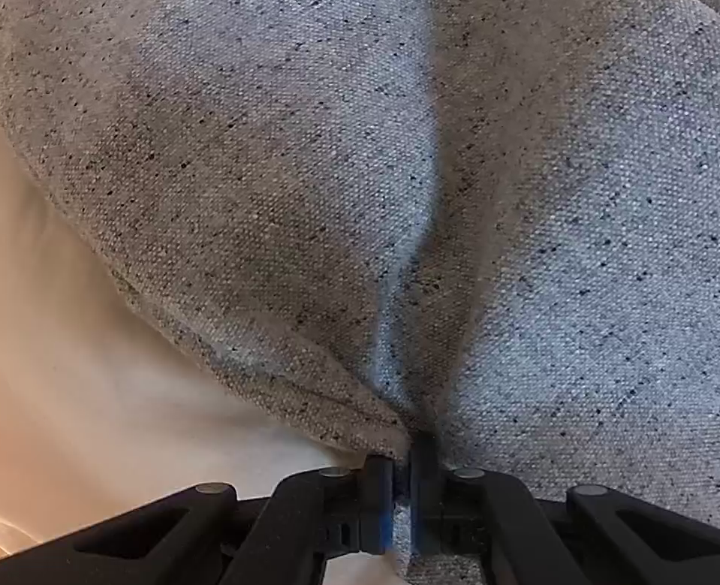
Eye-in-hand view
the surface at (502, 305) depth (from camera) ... 129 mm
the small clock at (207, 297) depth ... Not in this picture
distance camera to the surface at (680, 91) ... 118 mm
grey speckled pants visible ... True
